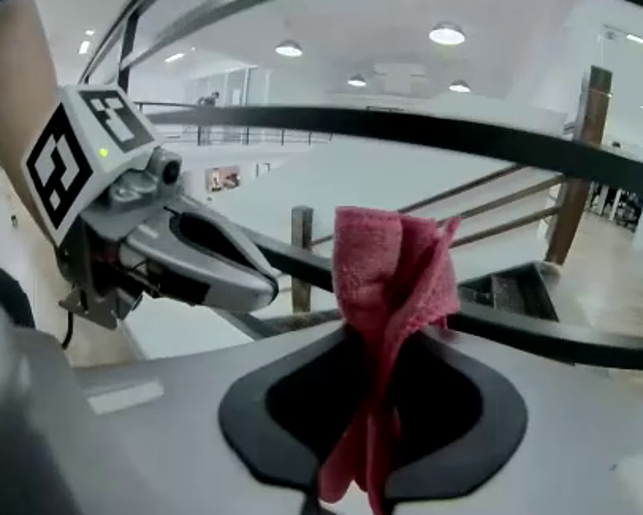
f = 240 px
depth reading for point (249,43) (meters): 3.80
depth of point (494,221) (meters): 1.18
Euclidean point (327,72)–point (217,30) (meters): 3.30
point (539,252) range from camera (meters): 1.06
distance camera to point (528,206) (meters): 1.03
